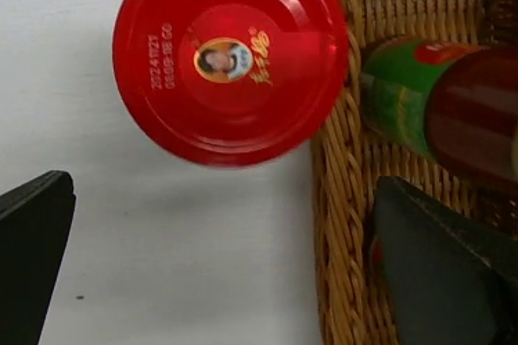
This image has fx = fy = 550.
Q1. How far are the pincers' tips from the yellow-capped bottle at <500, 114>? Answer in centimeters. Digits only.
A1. 9.6

